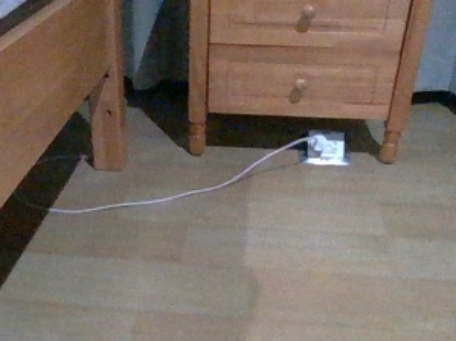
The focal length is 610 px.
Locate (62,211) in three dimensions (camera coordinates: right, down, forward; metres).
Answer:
(-0.307, 0.075, 1.116)

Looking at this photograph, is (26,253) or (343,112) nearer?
(26,253)

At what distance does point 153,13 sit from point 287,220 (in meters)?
0.688

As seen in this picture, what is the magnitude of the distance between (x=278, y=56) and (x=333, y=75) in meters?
0.117

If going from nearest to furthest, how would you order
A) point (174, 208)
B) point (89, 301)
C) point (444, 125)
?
1. point (89, 301)
2. point (174, 208)
3. point (444, 125)

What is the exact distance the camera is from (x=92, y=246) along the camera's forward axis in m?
1.020

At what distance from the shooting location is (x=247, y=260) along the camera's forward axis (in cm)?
100.1

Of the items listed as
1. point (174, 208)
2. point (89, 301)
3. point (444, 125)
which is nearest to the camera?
point (89, 301)

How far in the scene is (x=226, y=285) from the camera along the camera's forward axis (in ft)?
3.083

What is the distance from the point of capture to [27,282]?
36.28 inches

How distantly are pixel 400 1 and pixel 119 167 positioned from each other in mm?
637

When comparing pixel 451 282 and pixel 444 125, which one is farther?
pixel 444 125

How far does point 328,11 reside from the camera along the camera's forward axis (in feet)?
3.950

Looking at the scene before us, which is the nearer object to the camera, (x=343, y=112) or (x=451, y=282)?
(x=451, y=282)

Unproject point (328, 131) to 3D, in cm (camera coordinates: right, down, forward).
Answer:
(23.3, -8.8, 145.7)

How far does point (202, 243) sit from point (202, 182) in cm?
22.4

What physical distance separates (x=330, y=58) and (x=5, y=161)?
0.754 m

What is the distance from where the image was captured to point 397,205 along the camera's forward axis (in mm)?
1187

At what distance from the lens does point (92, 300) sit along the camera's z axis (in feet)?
2.917

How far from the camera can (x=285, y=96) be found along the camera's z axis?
127.3 centimetres

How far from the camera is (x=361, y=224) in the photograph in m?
1.117

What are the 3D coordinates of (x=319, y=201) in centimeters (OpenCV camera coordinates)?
(17.5, 6.2, 118.6)

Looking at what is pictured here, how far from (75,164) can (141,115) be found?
1.005 feet
